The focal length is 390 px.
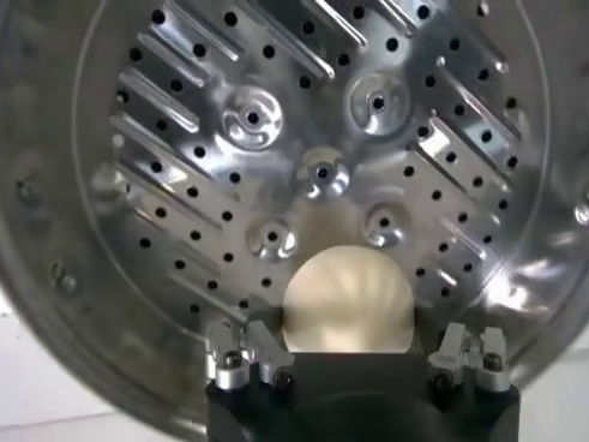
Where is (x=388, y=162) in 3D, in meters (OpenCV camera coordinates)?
(0.057, -0.036, 0.236)

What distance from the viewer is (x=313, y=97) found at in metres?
0.225

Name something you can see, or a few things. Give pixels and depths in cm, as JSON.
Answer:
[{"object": "bun", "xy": [347, 298], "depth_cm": 22.4}]

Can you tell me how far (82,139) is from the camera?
227 millimetres

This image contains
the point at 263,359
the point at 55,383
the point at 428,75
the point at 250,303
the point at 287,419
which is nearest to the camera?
the point at 287,419

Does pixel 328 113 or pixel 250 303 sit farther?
pixel 250 303

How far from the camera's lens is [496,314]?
0.253m

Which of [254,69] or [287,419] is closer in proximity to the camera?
[287,419]

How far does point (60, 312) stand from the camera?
0.205 meters

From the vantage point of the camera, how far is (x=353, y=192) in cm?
24.3

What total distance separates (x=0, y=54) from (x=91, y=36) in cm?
5.2

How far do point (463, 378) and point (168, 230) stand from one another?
0.189 m

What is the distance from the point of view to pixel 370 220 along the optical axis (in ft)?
0.817

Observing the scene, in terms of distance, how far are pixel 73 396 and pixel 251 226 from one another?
38.1 cm

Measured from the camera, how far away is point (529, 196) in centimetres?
23.9

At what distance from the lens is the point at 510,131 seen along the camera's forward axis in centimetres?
22.8

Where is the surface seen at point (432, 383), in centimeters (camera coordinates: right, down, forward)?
(5.2, 6.1, 14.3)

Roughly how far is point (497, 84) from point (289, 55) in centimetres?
12.2
